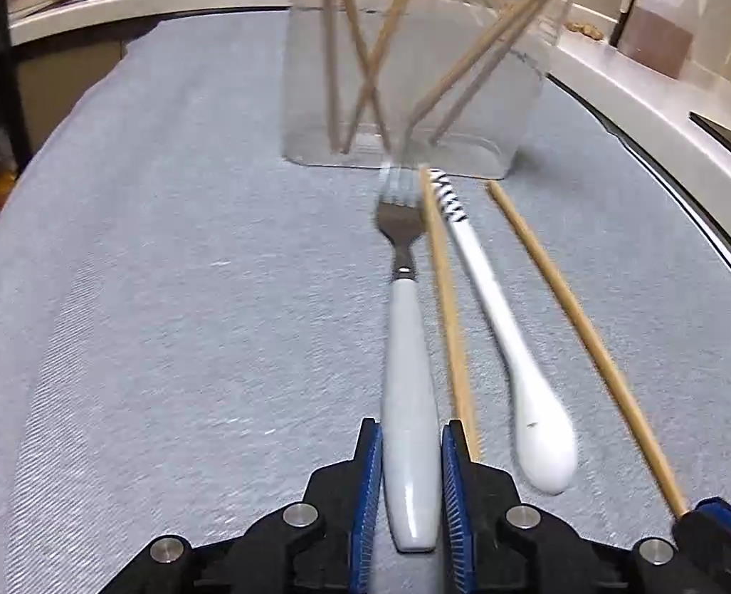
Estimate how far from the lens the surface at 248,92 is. About 30.8 cm
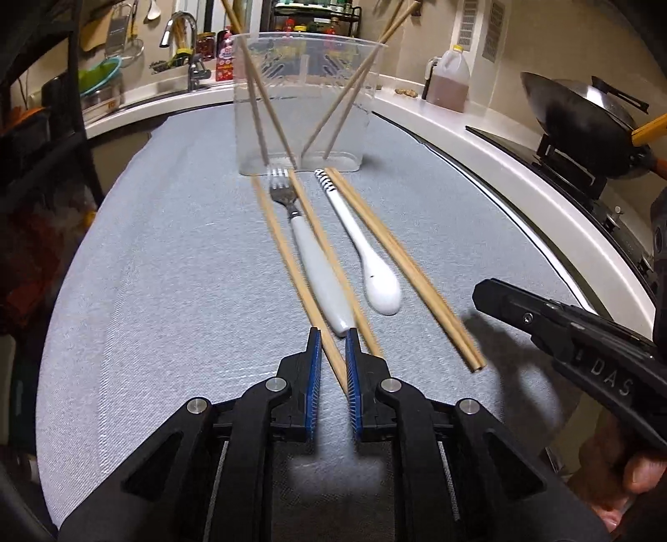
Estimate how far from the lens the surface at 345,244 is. About 18.5 cm
